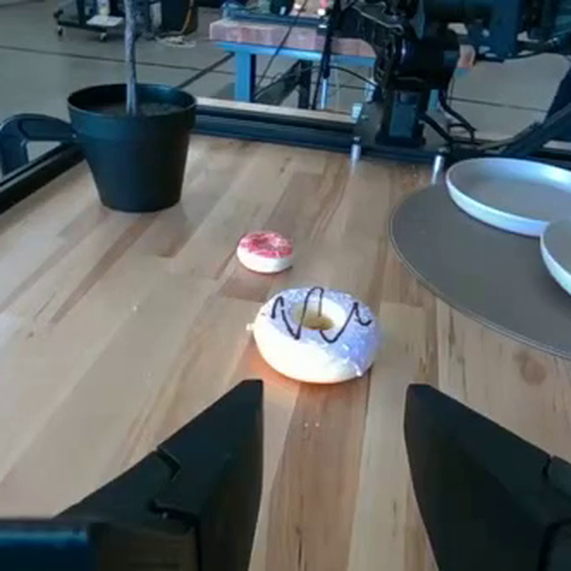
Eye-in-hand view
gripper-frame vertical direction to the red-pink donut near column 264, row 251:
down
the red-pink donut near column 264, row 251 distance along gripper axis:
38.1 cm
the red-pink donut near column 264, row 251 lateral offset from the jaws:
left by 4.0 cm
